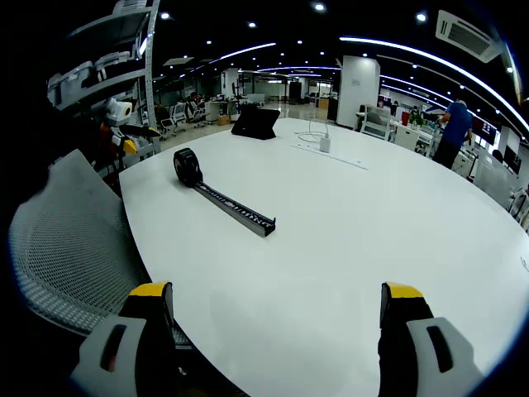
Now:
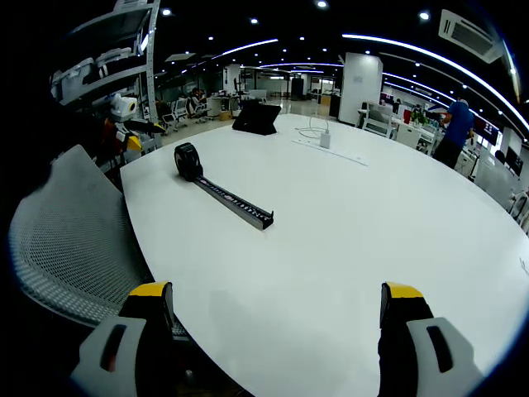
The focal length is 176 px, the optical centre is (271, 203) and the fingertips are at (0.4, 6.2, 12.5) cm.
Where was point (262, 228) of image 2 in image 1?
[264, 235]
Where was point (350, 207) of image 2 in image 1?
[351, 211]
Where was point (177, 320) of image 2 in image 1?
[177, 326]
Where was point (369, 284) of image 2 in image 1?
[369, 285]
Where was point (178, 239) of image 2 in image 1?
[179, 246]
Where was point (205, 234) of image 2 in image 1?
[206, 241]
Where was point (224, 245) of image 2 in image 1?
[225, 251]
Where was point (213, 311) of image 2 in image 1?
[213, 314]
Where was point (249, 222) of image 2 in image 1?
[250, 228]
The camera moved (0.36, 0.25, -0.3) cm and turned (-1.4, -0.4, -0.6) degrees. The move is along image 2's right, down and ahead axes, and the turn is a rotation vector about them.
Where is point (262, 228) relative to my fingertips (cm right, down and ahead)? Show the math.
Same point in image 1: (264, 235)
Lens distortion: small
With the camera's turn undone = (264, 235) rotated by (1.4, 0.4, 0.6) degrees = (265, 231)
Disparity in x = 265 - 262 = 3 px, too small to triangulate
Depth by eye ≈ 27.4 cm
Right of the camera = (x - centre x) * depth / focal length = (262 - 271) * 27.4 / 176 = -1.4 cm
Down from the camera = (y - centre y) * depth / focal length = (228 - 203) * 27.4 / 176 = 3.9 cm
From the fingertips = (right, down, depth) - fingertips = (-1.4, 3.9, 27.4) - (0.4, 6.2, 12.5) = (-1.8, -2.3, 14.9) cm
Is that point where the fingertips would close? no
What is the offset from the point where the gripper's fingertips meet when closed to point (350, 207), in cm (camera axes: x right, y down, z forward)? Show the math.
Same point in image 1: (351, 211)
Lens distortion: small
With the camera's turn undone = (351, 211) rotated by (1.4, 0.4, 0.6) degrees = (352, 208)
Disparity in x = 352 - 350 = 2 px, too small to triangulate
Depth by eye ≈ 32.7 cm
Right of the camera ≈ 15.7 cm
Down from the camera ≈ 0.8 cm
From the fingertips = (right, down, depth) - fingertips = (15.7, 0.8, 32.7) - (0.4, 6.2, 12.5) = (15.3, -5.4, 20.2) cm
Is that point where the fingertips would close? no
